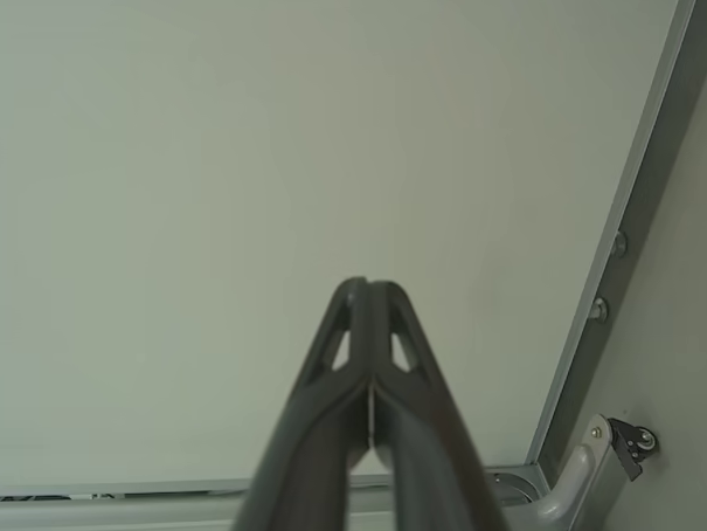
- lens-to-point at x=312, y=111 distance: 61.0 cm
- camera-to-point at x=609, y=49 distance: 59.9 cm
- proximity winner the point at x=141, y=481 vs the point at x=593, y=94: The point at x=593, y=94
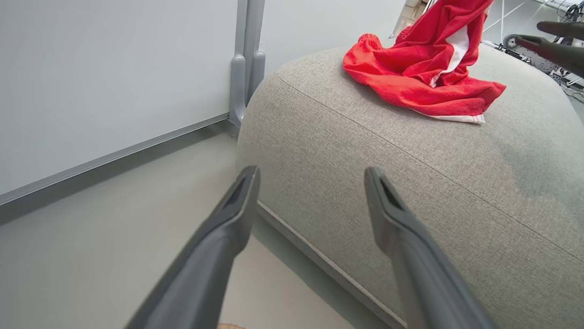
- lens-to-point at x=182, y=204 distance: 56.0 cm
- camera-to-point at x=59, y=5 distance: 34.3 cm
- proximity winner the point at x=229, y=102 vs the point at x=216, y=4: The point at x=216, y=4
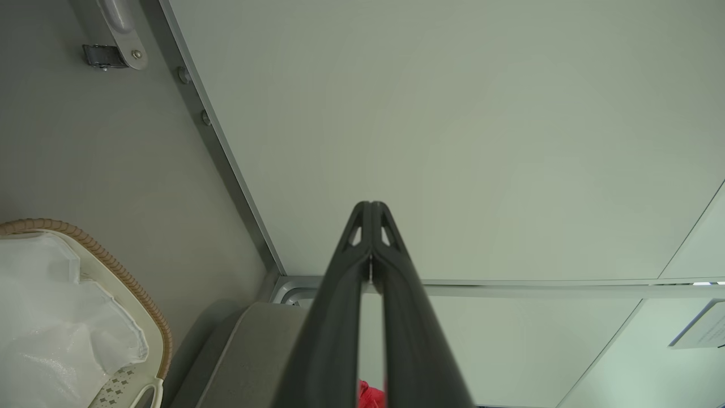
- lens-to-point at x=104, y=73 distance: 44.3 cm
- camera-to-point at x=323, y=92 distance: 55.2 cm
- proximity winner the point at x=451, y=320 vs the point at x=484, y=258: The point at x=484, y=258
